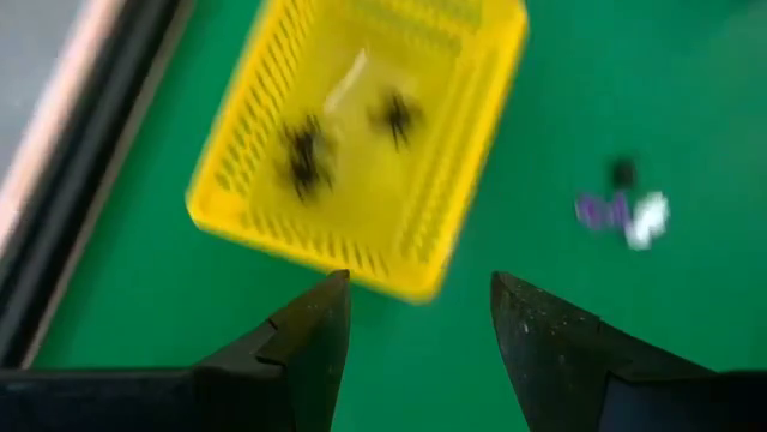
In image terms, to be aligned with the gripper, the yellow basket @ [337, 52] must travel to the right.
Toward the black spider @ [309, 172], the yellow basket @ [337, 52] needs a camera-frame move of 15 mm to the left, 69 mm down and 3 mm back.
